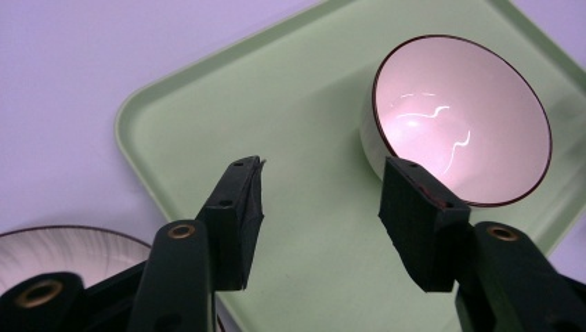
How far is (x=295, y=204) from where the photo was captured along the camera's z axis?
0.207 metres

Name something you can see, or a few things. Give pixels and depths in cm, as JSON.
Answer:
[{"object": "bowl", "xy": [459, 121], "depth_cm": 22.3}]

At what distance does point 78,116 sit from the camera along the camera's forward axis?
0.201 metres

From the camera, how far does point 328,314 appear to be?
0.188 m

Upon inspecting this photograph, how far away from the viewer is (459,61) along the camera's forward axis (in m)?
0.208

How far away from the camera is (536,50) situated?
0.305 m

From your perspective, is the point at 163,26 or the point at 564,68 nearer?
the point at 163,26

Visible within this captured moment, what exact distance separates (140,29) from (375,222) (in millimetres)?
230

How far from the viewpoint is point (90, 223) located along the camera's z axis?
0.181 m

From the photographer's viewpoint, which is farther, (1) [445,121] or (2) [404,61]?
(1) [445,121]

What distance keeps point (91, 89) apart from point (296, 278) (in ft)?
0.629

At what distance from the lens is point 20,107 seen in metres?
0.196

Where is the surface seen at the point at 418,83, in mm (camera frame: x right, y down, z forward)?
(91, -60, 219)

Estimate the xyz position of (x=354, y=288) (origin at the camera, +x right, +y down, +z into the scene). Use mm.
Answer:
(40, 80, 196)

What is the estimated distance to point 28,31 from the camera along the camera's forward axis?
21.4cm

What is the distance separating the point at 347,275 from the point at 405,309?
0.145 ft

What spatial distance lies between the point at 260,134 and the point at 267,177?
0.108ft

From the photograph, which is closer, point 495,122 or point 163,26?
point 495,122
